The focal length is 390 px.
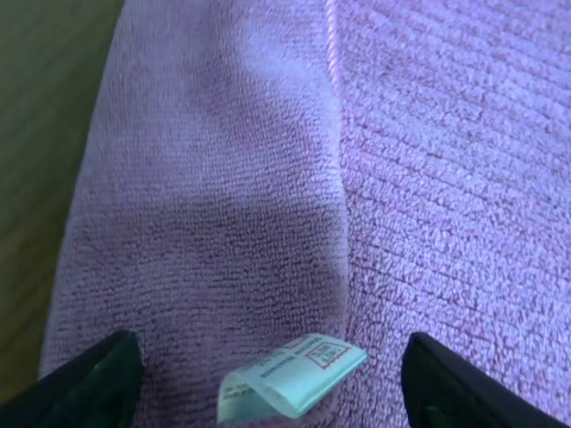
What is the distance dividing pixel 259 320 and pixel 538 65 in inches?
5.81

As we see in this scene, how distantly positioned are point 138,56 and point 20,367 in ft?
0.333

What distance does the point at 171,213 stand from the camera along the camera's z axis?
0.106 metres

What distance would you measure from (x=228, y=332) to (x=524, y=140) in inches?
5.02

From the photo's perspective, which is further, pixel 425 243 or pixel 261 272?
pixel 425 243

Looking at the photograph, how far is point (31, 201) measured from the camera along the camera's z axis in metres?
0.120

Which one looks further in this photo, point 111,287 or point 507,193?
point 507,193

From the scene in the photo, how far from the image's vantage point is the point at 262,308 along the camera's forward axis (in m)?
0.102

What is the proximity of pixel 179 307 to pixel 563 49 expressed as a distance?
6.97 inches

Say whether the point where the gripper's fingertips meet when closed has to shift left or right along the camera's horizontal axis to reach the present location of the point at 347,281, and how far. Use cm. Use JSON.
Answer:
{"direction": "right", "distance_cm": 2.3}

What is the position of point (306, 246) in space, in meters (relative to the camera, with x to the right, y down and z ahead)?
(0.006, 0.009, 0.108)

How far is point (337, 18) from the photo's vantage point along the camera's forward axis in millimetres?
144

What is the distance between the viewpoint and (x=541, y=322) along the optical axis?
12.9 cm

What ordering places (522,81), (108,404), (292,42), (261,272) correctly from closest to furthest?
(108,404) → (261,272) → (292,42) → (522,81)

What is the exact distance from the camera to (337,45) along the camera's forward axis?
141 millimetres

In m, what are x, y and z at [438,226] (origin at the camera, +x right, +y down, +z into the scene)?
(0.051, 0.004, 0.132)

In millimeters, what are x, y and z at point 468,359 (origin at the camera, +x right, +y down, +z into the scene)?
(57, 45, 122)

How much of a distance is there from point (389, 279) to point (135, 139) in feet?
0.292

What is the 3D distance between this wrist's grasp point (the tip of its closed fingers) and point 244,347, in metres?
0.006

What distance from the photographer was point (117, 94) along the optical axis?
0.386ft

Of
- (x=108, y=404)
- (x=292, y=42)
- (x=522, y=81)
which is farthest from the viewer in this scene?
(x=522, y=81)

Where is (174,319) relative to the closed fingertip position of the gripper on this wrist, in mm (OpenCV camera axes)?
(-23, -7, 2)

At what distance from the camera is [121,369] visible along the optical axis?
83 mm

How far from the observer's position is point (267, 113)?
116 mm

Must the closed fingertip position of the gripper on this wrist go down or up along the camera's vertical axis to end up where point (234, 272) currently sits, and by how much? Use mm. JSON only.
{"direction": "up", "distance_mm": 18}

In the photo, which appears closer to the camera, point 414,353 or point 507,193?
point 414,353

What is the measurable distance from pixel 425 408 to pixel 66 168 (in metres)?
0.125
